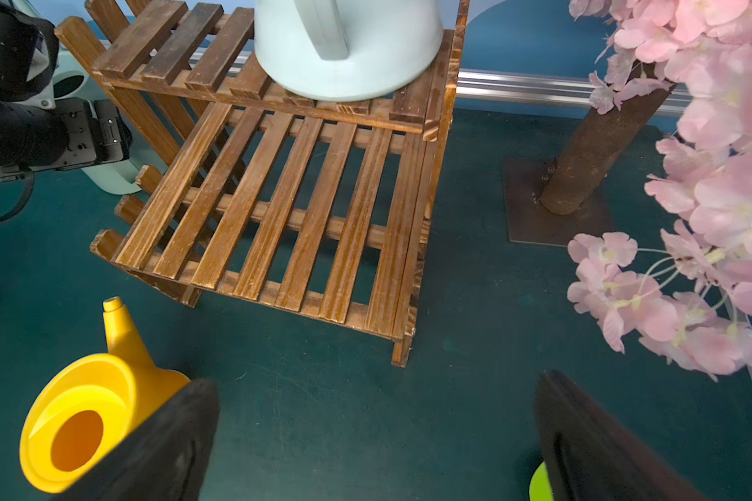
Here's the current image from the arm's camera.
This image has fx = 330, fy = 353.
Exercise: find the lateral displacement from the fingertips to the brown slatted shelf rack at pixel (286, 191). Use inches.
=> Left: 3.4 inches.
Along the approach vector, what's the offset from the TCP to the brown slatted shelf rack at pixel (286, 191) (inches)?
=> 10.6 inches.
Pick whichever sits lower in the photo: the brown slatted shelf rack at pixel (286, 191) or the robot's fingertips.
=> The robot's fingertips.
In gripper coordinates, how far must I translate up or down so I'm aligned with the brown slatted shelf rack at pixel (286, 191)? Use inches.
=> Down: 2.0 inches.
